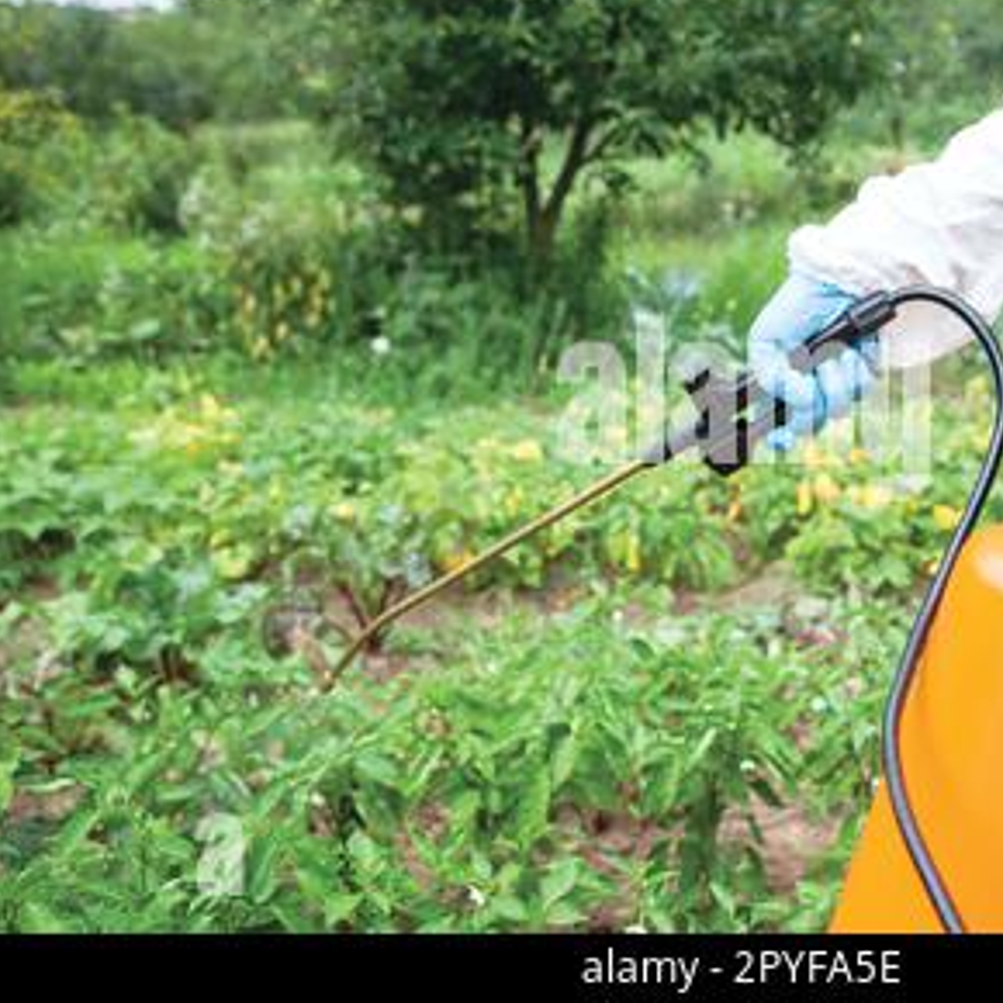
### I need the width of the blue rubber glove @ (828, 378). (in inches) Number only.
4.2

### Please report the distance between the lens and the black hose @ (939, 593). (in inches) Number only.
51.7

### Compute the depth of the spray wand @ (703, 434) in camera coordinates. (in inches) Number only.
56.8

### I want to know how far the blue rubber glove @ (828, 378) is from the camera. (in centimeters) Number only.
144.2

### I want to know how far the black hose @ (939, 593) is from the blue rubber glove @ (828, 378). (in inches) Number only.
7.8

